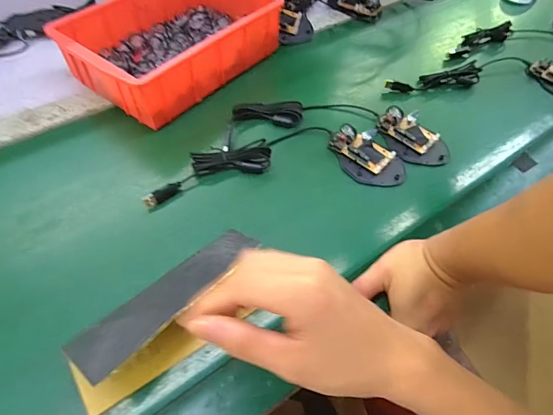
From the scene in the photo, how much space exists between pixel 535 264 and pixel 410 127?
1.032 feet

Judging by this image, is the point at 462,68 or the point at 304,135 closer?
the point at 304,135

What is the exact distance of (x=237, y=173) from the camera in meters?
0.472

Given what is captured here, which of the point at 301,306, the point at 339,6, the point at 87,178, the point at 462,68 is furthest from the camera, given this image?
the point at 339,6

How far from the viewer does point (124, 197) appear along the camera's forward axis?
44.3 cm

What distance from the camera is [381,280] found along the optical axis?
365mm

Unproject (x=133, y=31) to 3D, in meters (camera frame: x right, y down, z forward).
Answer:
(-0.230, -0.283, 0.595)

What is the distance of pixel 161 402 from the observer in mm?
318

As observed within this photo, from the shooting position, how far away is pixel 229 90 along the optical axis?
0.564 metres

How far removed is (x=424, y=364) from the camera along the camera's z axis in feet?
0.754

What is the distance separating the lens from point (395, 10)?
0.742m

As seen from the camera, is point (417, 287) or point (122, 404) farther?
point (417, 287)

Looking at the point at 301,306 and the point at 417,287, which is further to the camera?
the point at 417,287

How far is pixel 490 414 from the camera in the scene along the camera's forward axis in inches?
9.00

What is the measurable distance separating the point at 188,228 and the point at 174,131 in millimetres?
155

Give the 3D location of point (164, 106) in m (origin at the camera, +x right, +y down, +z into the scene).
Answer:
(-0.147, -0.133, 0.484)

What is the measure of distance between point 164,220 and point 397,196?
285mm

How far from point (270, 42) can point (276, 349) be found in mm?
521

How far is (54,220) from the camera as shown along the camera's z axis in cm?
42.0

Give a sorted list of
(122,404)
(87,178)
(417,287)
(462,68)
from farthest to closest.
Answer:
(462,68)
(87,178)
(417,287)
(122,404)

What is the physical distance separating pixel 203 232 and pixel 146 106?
0.587 ft

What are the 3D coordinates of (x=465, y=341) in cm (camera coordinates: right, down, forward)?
(26.3, 18.7, 51.2)

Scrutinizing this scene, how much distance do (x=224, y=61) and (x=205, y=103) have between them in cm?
6.6
